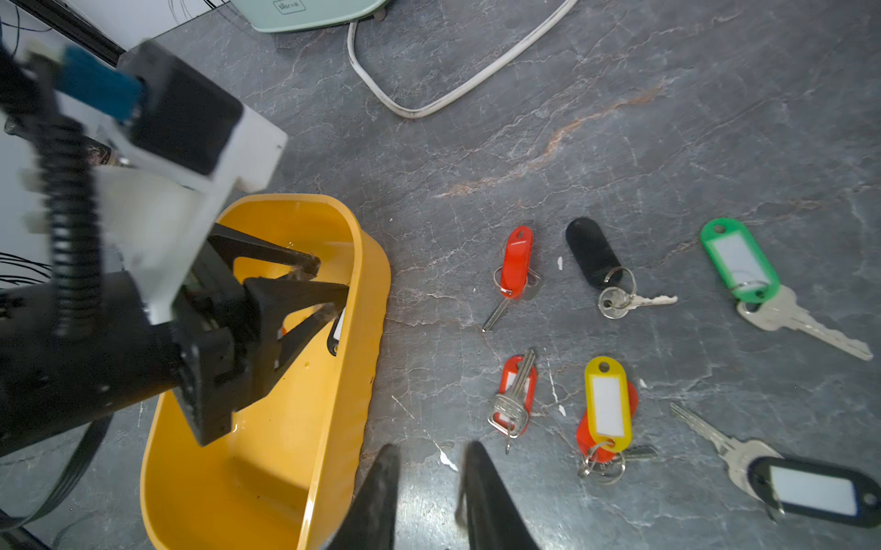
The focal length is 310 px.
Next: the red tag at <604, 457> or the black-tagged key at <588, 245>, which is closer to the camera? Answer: The red tag
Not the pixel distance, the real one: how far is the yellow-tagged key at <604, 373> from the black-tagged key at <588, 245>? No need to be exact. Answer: Approx. 3 inches
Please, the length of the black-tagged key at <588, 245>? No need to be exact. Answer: Approx. 2 inches
